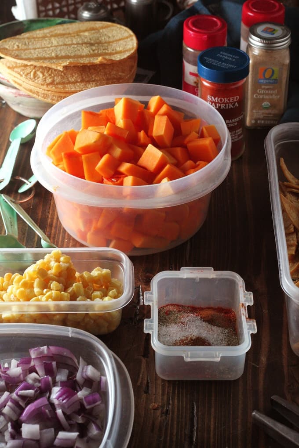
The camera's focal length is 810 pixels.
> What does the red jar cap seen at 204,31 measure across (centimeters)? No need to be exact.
I'd estimate 5 cm.
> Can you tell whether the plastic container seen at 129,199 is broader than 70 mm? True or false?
true
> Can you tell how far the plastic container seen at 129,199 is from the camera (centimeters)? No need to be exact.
Approximately 68 cm.
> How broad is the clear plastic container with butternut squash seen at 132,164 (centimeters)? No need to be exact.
I'd say 17 cm.
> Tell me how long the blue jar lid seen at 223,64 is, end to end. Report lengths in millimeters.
Roughly 49 mm.
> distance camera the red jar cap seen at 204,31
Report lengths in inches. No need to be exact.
Depth: 33 in.
